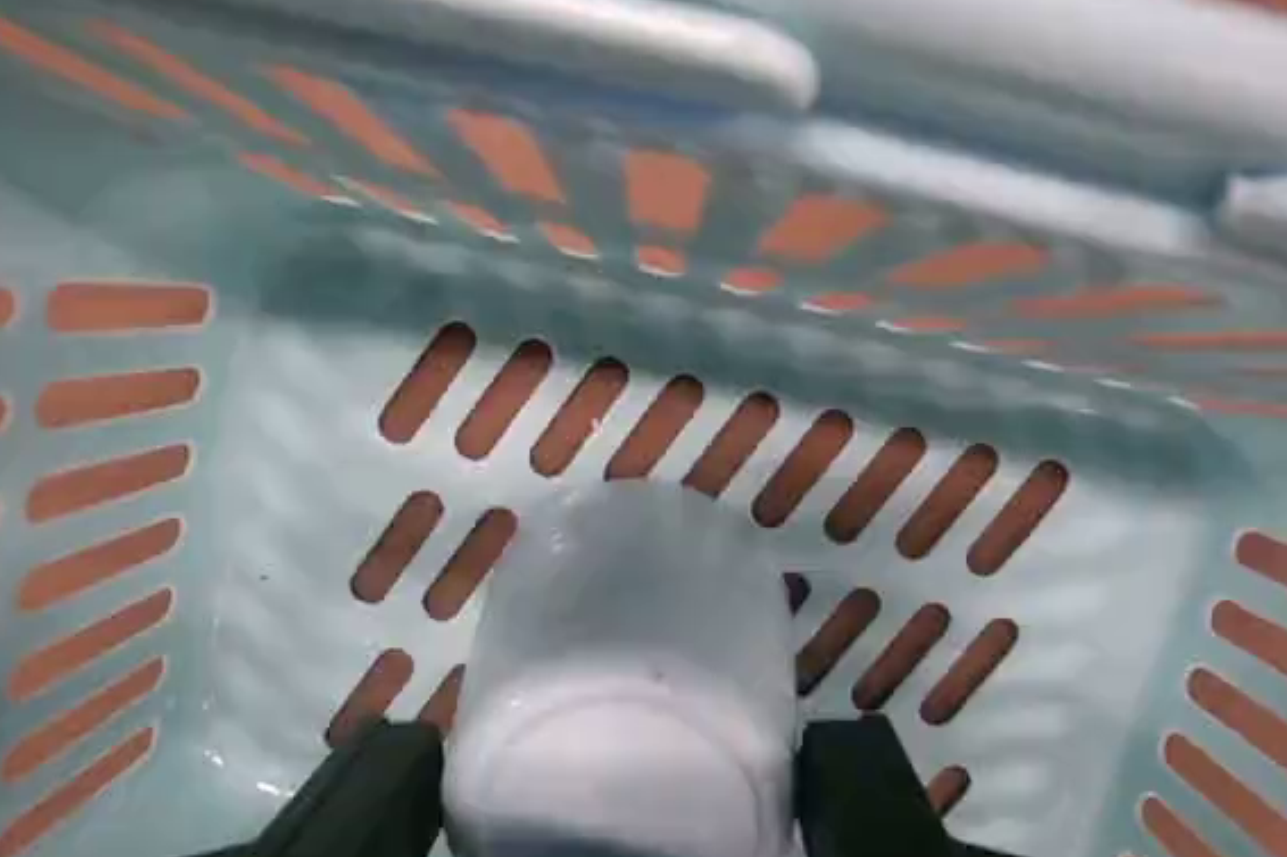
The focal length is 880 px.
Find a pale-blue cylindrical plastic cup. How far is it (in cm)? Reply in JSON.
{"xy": [612, 739], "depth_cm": 11.9}
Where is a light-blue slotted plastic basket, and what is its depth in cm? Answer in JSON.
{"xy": [155, 480], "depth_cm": 18.5}
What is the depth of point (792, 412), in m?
0.21
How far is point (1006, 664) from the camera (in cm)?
22.4
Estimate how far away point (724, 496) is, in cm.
21.4
